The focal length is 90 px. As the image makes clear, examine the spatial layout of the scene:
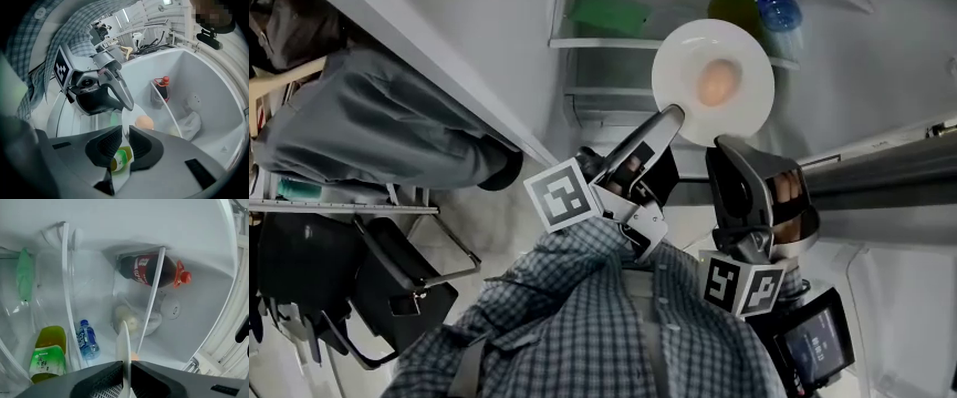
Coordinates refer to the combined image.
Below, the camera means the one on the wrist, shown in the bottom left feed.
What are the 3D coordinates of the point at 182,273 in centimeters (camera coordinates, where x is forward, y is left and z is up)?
(20.3, -14.2, 6.5)

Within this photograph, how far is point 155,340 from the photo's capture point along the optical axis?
443 millimetres

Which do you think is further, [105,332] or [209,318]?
[105,332]

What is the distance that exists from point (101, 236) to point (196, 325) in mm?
435

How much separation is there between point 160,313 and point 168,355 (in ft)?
0.692

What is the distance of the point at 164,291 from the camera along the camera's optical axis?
1.433 ft

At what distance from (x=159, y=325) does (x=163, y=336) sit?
5.7 cm

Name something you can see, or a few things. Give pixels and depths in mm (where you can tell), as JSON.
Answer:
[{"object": "plate", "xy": [123, 343]}, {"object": "cola bottle", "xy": [150, 270], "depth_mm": 250}, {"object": "green bottle", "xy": [47, 358], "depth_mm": 177}]

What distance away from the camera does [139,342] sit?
286mm

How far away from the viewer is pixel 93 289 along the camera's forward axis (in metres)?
0.429

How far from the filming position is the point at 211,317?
0.830ft

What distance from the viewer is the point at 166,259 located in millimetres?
233

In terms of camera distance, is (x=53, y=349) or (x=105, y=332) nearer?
(x=53, y=349)

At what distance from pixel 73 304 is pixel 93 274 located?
167 millimetres

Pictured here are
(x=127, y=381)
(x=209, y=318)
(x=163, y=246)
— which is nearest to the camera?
(x=127, y=381)

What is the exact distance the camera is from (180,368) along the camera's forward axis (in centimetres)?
28.9

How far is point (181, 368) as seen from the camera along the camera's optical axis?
0.947 feet

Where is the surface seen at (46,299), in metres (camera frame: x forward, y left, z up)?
(0.333, 0.336, 0.010)
